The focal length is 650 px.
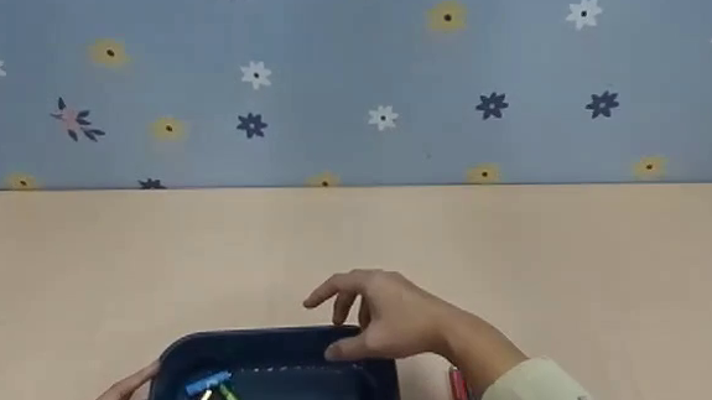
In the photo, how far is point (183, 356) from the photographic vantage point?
0.696 meters

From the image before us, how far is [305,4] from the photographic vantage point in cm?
72.8

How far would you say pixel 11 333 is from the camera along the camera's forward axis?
727 millimetres

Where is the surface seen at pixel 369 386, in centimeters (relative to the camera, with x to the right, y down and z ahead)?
(1.4, 19.7, 67.0)

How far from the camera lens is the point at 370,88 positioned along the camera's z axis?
80.2 centimetres

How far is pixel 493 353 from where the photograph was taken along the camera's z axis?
50.7 cm

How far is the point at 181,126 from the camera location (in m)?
0.832

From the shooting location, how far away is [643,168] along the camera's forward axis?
88.9 cm

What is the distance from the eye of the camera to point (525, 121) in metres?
0.837

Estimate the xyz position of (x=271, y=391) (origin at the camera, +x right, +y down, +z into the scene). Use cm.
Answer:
(-9.3, 21.0, 69.3)

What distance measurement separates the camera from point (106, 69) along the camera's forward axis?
77.6 cm
